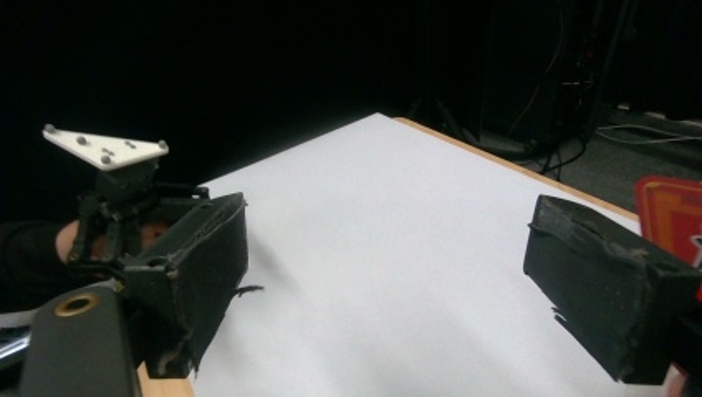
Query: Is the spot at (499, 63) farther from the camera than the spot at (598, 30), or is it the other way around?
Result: The spot at (598, 30)
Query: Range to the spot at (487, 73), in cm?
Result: 144.6 cm
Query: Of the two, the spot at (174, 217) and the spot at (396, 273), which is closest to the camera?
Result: The spot at (174, 217)
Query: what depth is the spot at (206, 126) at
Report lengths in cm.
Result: 108.9 cm
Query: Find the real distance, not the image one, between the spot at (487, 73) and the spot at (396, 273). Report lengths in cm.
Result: 129.4 cm
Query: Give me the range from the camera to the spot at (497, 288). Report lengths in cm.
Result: 37.4 cm
